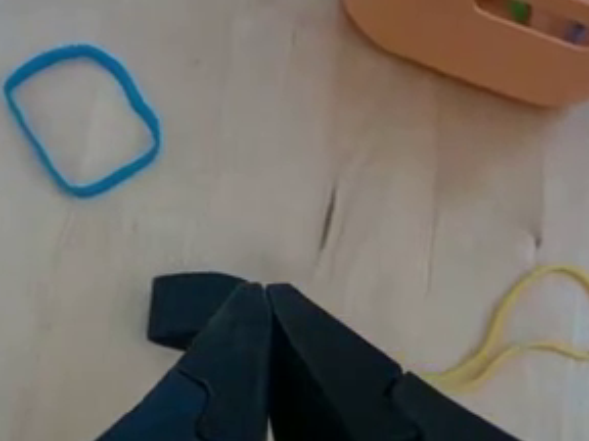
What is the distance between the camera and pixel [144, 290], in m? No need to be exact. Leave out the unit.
0.23
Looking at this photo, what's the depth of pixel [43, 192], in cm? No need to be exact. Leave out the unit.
23
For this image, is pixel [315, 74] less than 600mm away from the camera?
Yes.
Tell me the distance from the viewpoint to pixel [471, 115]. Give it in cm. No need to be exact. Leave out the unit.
29
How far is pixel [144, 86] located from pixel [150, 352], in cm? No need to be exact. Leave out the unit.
10
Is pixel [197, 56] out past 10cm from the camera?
Yes.
